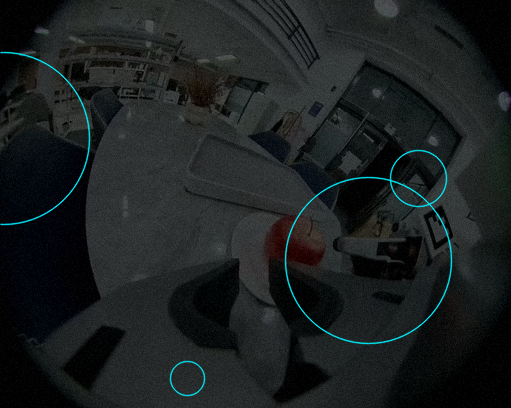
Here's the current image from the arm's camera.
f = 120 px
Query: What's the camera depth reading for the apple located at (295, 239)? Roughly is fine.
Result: 13 cm.
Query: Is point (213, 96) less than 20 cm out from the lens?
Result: No.
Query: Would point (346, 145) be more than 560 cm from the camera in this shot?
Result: No.
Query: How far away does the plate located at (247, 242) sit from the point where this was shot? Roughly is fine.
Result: 17 cm.
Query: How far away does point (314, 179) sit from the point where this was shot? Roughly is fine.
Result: 72 cm.
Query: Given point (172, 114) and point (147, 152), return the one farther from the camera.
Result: Point (172, 114).
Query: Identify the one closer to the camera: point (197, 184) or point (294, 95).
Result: Point (197, 184).
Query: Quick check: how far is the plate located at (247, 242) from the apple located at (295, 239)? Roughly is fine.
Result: 7 cm.
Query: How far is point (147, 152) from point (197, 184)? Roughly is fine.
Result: 17 cm.
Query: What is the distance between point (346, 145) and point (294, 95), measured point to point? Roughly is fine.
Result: 218 cm.
